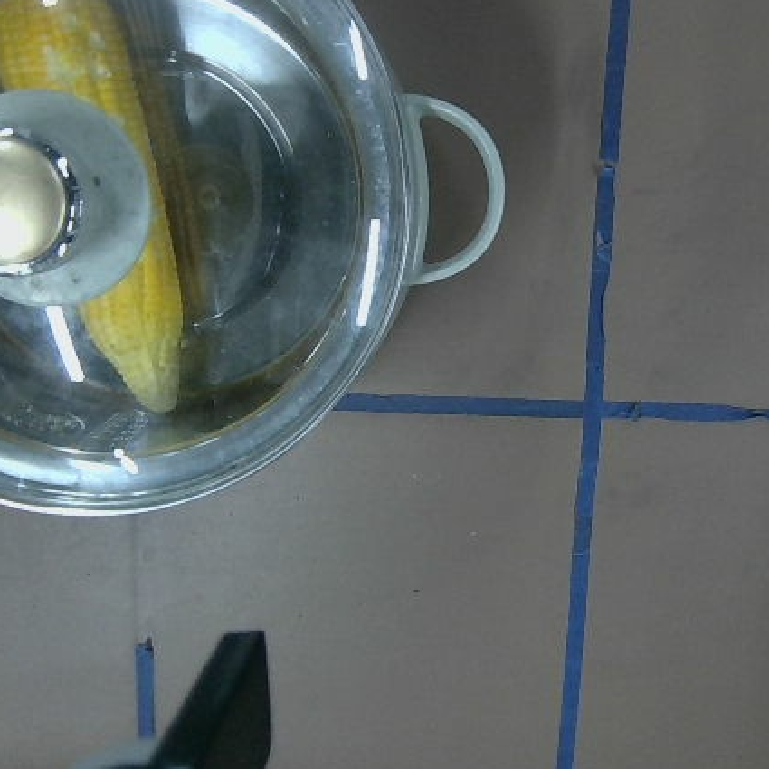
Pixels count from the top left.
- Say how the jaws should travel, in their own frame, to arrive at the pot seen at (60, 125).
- 5.3 inches to the left, 4.6 inches up and 4.3 inches forward
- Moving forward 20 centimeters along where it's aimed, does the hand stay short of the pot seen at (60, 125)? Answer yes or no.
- no
